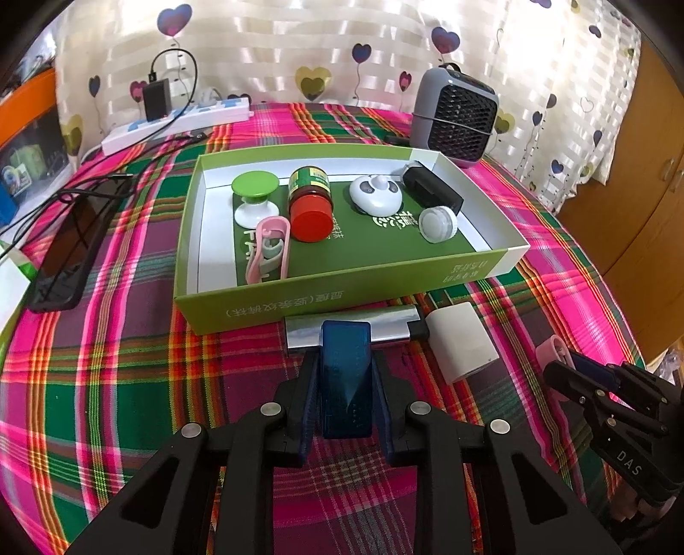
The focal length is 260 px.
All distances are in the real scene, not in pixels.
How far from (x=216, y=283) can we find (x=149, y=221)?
0.10 metres

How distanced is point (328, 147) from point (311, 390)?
200 millimetres

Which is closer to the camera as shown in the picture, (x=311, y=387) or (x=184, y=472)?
(x=184, y=472)

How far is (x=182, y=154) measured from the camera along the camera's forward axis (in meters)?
0.24

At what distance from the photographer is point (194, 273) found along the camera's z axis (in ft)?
0.45

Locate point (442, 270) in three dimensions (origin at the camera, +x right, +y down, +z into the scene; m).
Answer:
(0.060, -0.012, 0.148)

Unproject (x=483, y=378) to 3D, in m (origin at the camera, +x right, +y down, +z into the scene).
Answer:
(0.086, 0.053, 0.136)

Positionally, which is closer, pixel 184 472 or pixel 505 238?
pixel 184 472

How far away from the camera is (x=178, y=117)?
10.55 inches

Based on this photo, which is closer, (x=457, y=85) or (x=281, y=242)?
(x=281, y=242)

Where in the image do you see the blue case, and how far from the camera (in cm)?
[345, 376], 10.6 cm

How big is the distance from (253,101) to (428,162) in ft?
1.18

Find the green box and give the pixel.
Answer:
(299, 295)

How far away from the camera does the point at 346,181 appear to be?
0.755 ft

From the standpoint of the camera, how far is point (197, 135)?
26.5 cm

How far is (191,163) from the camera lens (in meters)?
0.23

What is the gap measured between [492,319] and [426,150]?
18.3 centimetres

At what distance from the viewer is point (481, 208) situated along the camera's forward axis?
0.21m

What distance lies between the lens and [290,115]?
0.35m
